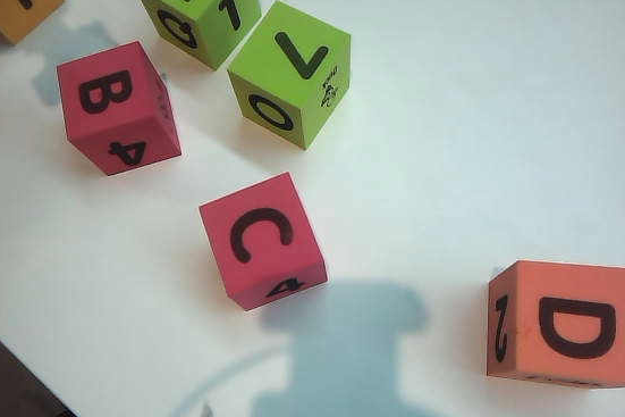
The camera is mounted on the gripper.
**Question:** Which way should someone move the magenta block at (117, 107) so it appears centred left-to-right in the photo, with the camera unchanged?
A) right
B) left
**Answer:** A

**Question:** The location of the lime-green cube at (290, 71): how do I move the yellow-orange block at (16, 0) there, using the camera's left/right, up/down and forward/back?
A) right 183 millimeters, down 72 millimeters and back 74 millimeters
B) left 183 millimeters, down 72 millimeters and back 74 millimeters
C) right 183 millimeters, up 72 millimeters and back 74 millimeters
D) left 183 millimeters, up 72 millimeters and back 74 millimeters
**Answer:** A

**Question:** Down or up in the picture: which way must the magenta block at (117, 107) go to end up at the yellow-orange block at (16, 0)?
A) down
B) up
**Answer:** B

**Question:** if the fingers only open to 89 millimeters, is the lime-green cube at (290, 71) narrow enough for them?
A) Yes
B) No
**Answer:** A

